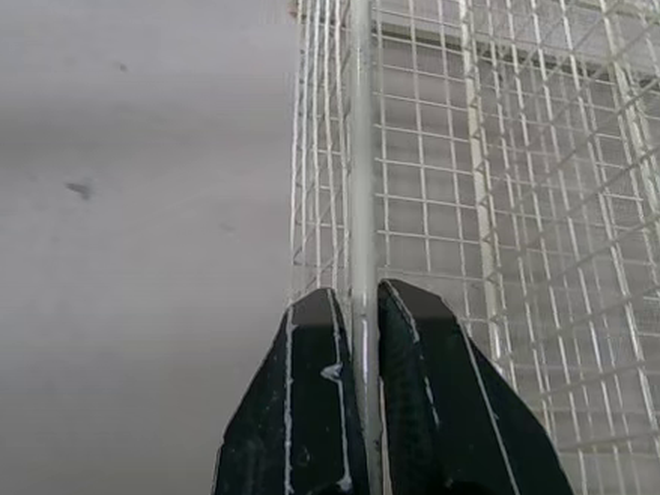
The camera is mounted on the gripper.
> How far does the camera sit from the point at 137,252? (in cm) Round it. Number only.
18
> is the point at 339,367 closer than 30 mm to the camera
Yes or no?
no
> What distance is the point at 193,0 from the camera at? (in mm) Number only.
217
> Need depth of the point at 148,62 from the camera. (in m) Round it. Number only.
0.20
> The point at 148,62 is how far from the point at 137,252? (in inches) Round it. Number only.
3
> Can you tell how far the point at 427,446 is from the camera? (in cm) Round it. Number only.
6
